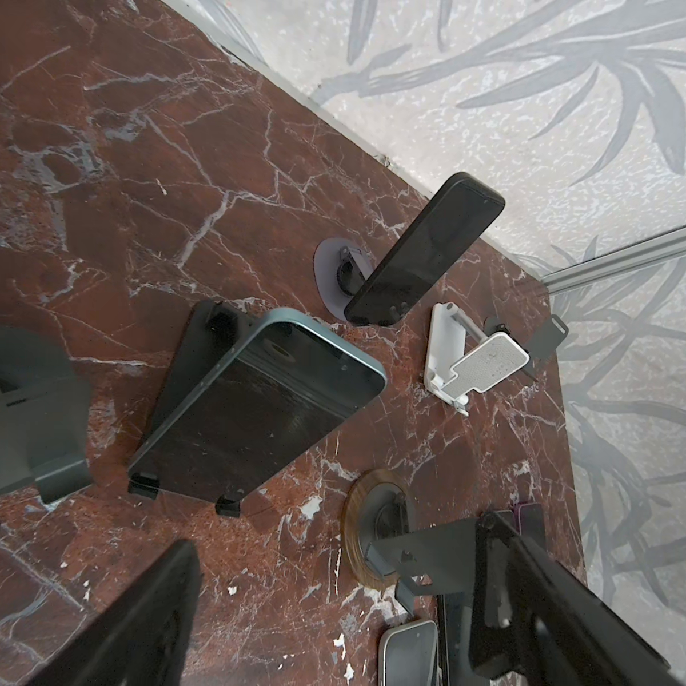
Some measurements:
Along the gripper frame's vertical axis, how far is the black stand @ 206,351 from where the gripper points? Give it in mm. You'd move 42mm down.
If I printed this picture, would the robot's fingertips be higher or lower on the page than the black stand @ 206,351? In the picture, the robot's fingertips appear lower than the black stand @ 206,351.
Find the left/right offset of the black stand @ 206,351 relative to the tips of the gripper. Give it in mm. Around 103mm left.
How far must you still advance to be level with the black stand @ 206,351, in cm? 18.4cm in the pointing direction.
